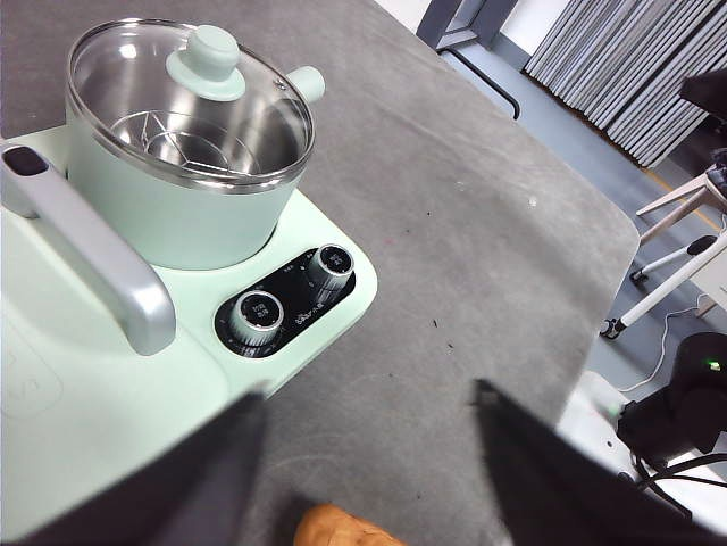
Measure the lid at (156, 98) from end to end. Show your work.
Real span ≈ 15.4 cm
Endpoints: (68, 84), (312, 125)
Apparent span = √((312 − 68)² + (125 − 84)²) = 247 px
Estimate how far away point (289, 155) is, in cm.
37.6
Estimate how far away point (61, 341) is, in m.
0.270
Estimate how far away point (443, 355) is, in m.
0.497
